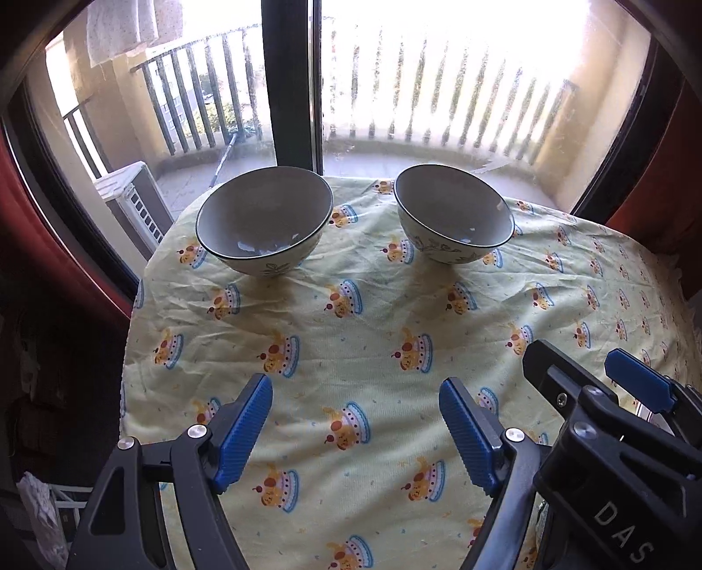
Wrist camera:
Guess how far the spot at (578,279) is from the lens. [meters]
approximately 0.29 m
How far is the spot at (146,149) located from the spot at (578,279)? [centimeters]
approximately 259 cm
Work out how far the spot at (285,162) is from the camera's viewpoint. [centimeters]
approximately 45 cm
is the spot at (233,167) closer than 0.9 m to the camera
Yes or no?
no
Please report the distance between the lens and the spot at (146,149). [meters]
approximately 1.40 m
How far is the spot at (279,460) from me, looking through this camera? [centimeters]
approximately 18 cm
